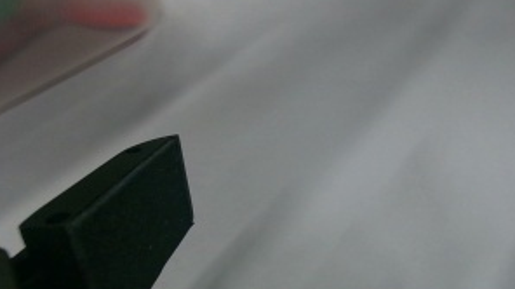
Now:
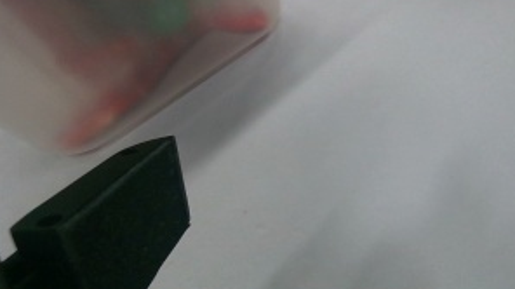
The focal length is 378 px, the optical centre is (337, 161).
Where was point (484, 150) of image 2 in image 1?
[375, 187]
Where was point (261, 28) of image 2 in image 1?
[135, 26]
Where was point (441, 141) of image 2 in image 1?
[330, 175]
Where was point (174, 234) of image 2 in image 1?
on the gripper
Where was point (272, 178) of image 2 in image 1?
hidden
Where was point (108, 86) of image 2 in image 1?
out of view
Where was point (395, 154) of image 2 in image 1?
[280, 188]
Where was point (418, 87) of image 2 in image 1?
[312, 111]
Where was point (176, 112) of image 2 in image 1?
[11, 122]
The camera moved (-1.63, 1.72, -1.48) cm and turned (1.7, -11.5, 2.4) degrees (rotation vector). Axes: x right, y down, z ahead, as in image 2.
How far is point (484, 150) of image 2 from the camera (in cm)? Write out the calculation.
Same point in image 1: (375, 187)
Lens distortion: small
Corrected for the turn = (375, 187) rotated by (-1.7, 11.5, -2.4) degrees = (456, 196)
Disparity in y = 196 - 150 = 46 px
Pixels from centre = 196 - 161 = 35 px
Depth = (focal length × move down - pixels from centre × move ahead) / disparity = (378 × 1.72 - 35 × (-1.48)) / 46 = (650.16 - (-51.8)) / 46 = 701.96 / 46 = 15.3 cm
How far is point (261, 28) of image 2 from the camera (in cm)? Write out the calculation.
Same point in image 1: (135, 26)
Lens distortion: small
Corrected for the turn = (135, 26) rotated by (-1.7, 11.5, -2.4) degrees = (221, 55)
Disparity in x = 221 - 261 = -40 px
Pixels from centre = 221 - 337 = -116 px
Depth = (focal length × move right - pixels from centre × move ahead) / disparity = (378 × (-1.63) - (-116) × (-1.48)) / (-40) = (-616.14 - 171.68) / (-40) = -787.82 / (-40) = 19.7 cm
